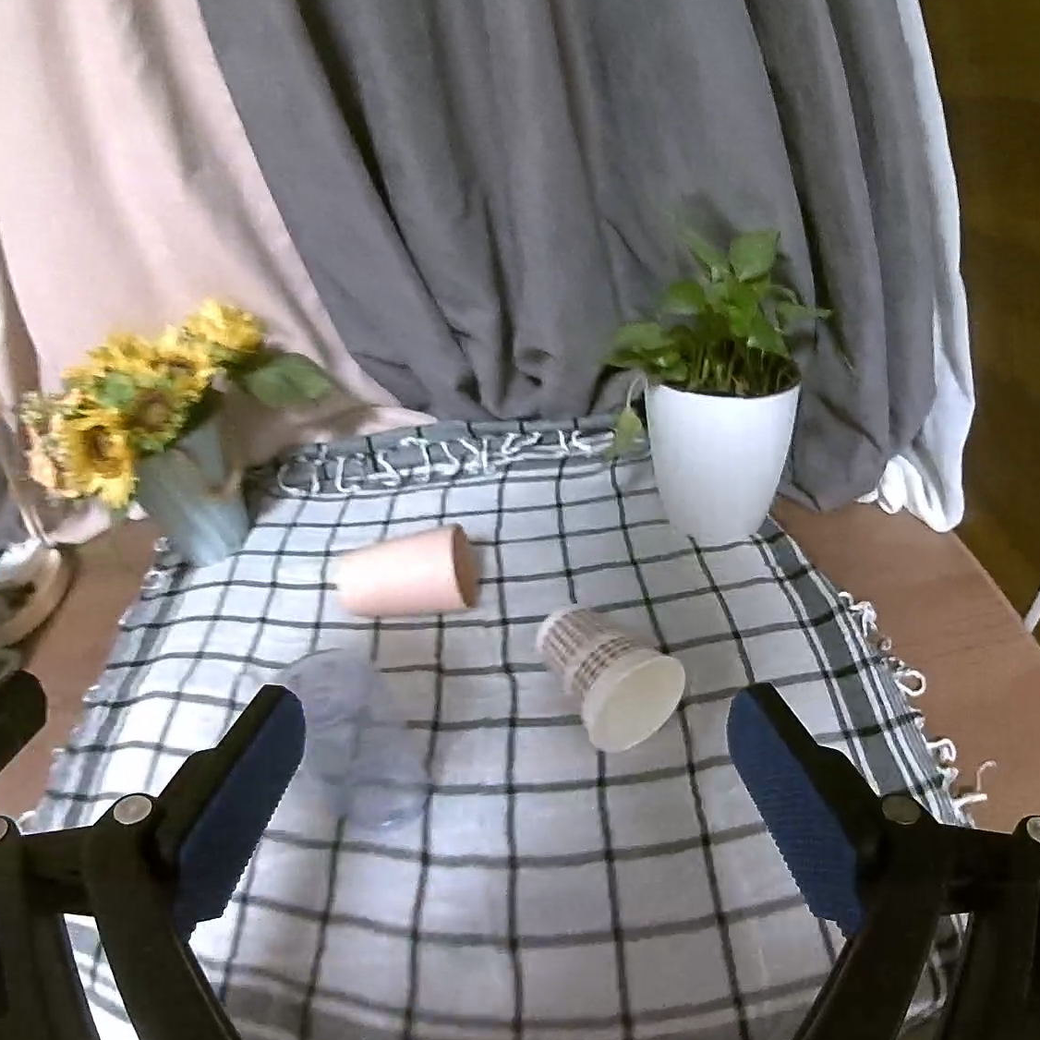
Give the true size of the pink cup at [408, 583] along its longest axis.
A. 3.0 centimeters B. 6.1 centimeters C. 12.5 centimeters D. 25.5 centimeters
C
Please identify which of the white potted plant and the patterned paper cup at [610, 675] is nearest the camera.
A. the patterned paper cup B. the white potted plant
A
Which has more distance from the camera: the checked cloth or the sunflower vase?
A. the sunflower vase B. the checked cloth
A
open gripper how much for the pink cup at [408, 583]?
A. 6.5 centimeters B. 13.5 centimeters
A
